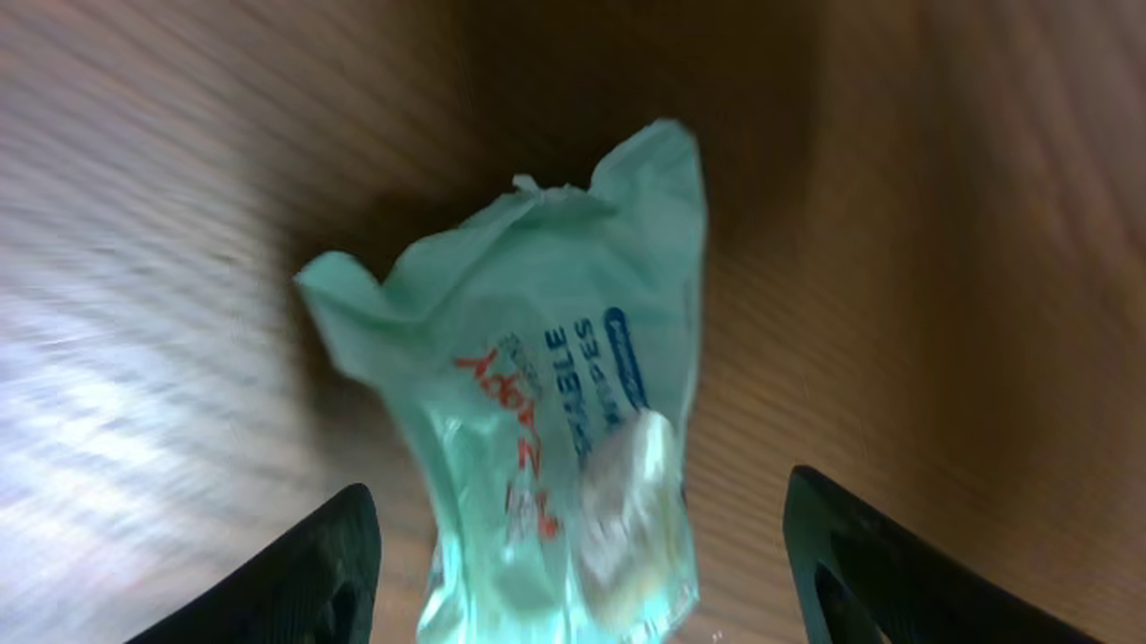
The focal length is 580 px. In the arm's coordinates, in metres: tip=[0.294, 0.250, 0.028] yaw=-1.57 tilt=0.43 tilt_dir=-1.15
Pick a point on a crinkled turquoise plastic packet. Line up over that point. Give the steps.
Crinkled turquoise plastic packet: pixel (520, 340)
Going straight down, the gripper lands at: (550, 507)
Offset right in the image ≈ -0.003 m
Offset up in the image ≈ 0.028 m
Image right, in the arm's axes = (cos(yaw), sin(yaw)) = (cos(-1.57), sin(-1.57)) = (0.001, -1.000)
Image up, in the arm's axes = (-sin(yaw), cos(yaw)) = (1.000, 0.001)
Move = offset right × image right + offset up × image up = -0.003 × (0.001, -1.000) + 0.028 × (1.000, 0.001) = (0.028, 0.003) m
Goal = tip + move = (0.294, 0.250) + (0.028, 0.003) = (0.322, 0.253) m
Length of the move = √(0.028² + 0.003²) = 0.028 m
Lined up before the move (within 0.02 m)? 0.028 ≥ 0.02, so no
